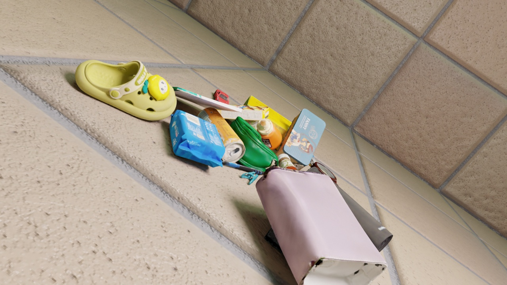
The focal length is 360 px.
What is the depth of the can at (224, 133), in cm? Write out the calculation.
Opposite edges: (207, 107), (237, 161)
True size across the view ≈ 13.6 cm
Size in the image = √((237 − 207)² + (161 − 107)²) = 62 px
Distance from the camera = focal length × true size / size in the image = 360 × 13.6 / 62 = 79.0 cm
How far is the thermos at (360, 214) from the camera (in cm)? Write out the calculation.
Opposite edges: (313, 166), (385, 246)
True size across the view ≈ 25.2 cm
Size in the image = √((385 − 313)² + (246 − 166)²) = 108 px
Distance from the camera = focal length × true size / size in the image = 360 × 25.2 / 108 = 84.0 cm
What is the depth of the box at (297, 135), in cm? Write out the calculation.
Opposite edges: (313, 113), (286, 168)
True size across the view ≈ 17.3 cm
Size in the image = √((313 − 286)² + (168 − 113)²) = 61 px
Distance from the camera = focal length × true size / size in the image = 360 × 17.3 / 61 = 102.1 cm
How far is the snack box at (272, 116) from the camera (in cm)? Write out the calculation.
Opposite edges: (250, 96), (287, 131)
True size across the view ≈ 16.1 cm
Size in the image = √((287 − 250)² + (131 − 96)²) = 51 px
Distance from the camera = focal length × true size / size in the image = 360 × 16.1 / 51 = 113.6 cm
